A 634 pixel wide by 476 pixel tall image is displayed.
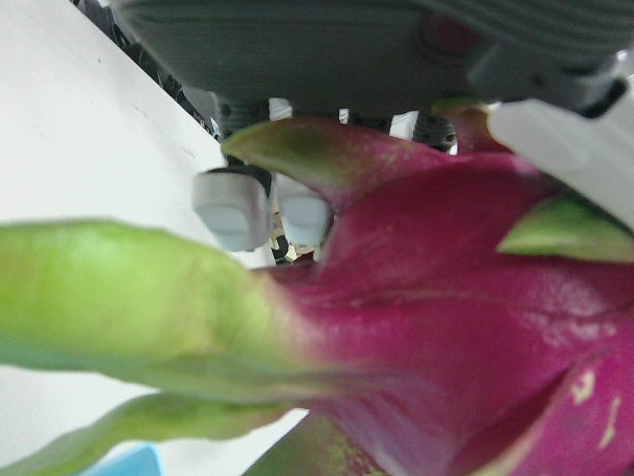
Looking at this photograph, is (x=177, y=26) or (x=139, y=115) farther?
(x=139, y=115)

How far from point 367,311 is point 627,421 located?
49 mm

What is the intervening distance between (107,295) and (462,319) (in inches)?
2.31

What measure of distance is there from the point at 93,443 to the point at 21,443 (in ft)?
1.043

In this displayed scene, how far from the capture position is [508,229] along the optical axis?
0.088 m

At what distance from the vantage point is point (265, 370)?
3.30 inches

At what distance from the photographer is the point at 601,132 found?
0.233 feet

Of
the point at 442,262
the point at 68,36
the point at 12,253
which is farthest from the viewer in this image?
the point at 68,36

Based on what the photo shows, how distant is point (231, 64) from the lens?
9.3cm

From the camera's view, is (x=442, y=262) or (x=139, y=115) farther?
(x=139, y=115)

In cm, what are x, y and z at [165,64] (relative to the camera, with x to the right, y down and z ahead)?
(-3.1, -3.5, 9.8)

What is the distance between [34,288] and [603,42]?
0.272 feet

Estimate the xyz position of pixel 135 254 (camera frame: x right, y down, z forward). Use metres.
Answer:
(-0.026, 0.002, 0.070)

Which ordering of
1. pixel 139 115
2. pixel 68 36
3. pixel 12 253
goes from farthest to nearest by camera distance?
1. pixel 139 115
2. pixel 68 36
3. pixel 12 253

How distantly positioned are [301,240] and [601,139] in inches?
3.21

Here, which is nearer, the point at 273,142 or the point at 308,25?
the point at 308,25

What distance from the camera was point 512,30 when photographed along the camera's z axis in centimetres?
6.4

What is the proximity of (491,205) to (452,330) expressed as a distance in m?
0.025

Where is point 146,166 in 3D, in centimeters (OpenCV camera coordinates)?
(-28.0, -11.7, 79.6)

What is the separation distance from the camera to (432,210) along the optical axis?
95mm

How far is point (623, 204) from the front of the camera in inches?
2.90

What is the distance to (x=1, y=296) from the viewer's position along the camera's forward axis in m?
0.064

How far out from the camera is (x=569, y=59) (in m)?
0.067
